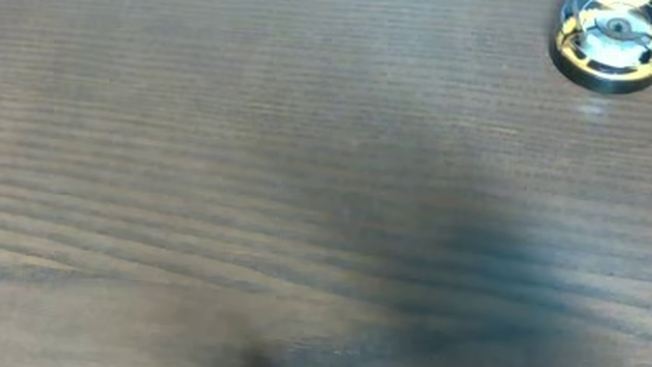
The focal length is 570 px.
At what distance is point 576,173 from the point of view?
207 millimetres

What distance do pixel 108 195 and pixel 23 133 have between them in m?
0.05

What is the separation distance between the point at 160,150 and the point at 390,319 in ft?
0.37

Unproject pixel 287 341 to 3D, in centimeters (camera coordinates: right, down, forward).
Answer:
(-1.3, 5.2, 18.3)

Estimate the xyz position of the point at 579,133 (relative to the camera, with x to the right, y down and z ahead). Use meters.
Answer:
(0.097, -0.019, 0.216)

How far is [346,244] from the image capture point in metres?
0.20

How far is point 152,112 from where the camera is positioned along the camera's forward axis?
9.45 inches

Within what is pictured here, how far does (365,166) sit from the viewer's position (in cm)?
21.6

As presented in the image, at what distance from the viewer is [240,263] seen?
200mm

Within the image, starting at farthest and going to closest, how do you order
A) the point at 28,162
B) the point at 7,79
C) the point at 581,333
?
1. the point at 7,79
2. the point at 28,162
3. the point at 581,333

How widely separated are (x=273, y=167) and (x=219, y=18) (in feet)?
0.29

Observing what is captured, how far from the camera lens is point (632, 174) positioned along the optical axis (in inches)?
8.03

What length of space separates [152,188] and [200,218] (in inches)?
0.97

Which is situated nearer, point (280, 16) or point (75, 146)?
point (75, 146)

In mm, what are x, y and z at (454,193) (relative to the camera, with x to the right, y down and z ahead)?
(47, 4, 207)

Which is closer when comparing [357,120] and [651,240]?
[651,240]

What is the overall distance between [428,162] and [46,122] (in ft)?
0.53

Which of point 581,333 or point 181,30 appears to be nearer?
point 581,333

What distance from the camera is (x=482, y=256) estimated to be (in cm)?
19.3

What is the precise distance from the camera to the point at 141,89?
248 mm

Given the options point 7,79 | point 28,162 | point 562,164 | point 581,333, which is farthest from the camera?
point 7,79

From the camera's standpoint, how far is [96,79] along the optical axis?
0.830ft
